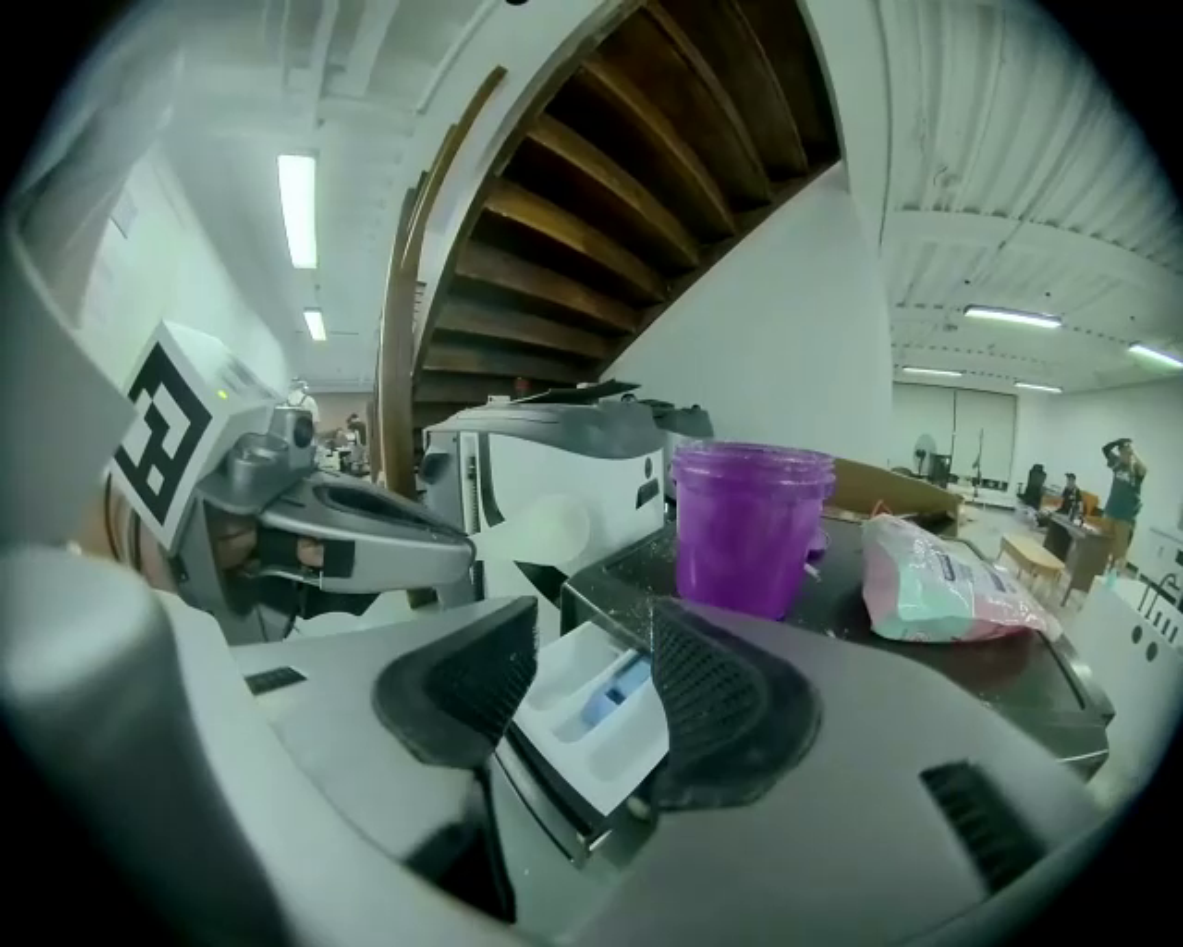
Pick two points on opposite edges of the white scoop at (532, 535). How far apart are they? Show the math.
Physical size ≈ 3.7 cm
Edge pixels: (523, 508), (542, 562)
Size in pixels = sqrt((542 - 523)^2 + (562 - 508)^2) = 57 px
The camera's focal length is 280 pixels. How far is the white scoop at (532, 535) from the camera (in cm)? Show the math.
Distance = focal length * physical size / size in pixels = 280 * 3.7 / 57 = 18.2 cm
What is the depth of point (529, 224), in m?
0.852
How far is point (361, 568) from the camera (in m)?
0.100
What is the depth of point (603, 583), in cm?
32.0
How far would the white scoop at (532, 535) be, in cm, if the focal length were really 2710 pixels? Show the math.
Distance = focal length * physical size / size in pixels = 2710 * 3.7 / 57 = 175.9 cm
